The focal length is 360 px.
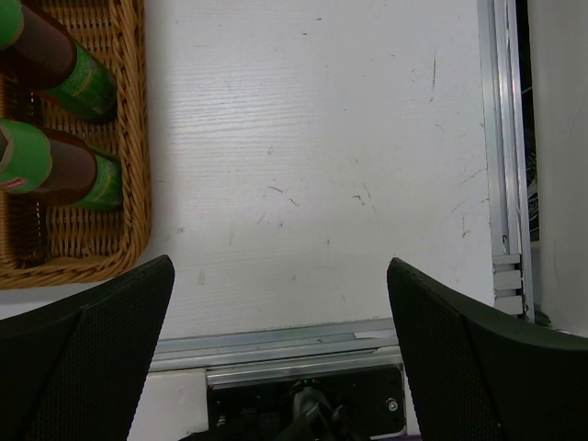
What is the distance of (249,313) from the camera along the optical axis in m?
0.363

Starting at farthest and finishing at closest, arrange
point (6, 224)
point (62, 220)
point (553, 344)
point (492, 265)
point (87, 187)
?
point (492, 265), point (62, 220), point (6, 224), point (87, 187), point (553, 344)

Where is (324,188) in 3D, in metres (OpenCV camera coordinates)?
(0.031, -0.038, 0.368)

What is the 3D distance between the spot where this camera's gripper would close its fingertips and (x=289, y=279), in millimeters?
220

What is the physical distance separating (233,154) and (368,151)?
0.138 m

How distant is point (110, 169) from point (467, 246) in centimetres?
35.2

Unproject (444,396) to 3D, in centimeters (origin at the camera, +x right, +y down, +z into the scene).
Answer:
(3.9, 4.5, 9.3)

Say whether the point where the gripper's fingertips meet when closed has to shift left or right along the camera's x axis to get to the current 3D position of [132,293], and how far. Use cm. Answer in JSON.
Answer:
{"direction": "left", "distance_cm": 4.4}

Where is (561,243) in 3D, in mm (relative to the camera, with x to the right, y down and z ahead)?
(313, 21, 416)

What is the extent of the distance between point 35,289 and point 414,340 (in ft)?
1.193

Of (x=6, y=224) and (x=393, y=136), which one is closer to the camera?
(x=6, y=224)

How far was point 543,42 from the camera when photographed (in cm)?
42.0

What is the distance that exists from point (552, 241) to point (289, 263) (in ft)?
1.050

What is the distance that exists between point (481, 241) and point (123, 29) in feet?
1.296

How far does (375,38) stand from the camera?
0.370m

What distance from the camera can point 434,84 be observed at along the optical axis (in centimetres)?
37.8

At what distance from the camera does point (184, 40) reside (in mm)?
350

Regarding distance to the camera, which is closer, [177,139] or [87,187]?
[87,187]

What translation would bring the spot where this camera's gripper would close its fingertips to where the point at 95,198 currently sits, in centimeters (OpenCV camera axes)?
(-14.5, -3.7, 12.2)

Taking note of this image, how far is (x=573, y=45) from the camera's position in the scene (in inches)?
15.16

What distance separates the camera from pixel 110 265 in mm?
290

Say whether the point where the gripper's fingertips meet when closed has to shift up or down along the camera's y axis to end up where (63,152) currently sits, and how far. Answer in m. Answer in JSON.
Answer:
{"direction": "up", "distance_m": 0.063}

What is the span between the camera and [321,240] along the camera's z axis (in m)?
0.369

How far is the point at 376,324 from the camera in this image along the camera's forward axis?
38.0 cm

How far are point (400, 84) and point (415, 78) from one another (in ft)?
0.062

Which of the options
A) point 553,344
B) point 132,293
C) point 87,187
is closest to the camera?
point 553,344

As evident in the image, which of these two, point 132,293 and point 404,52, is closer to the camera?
point 132,293
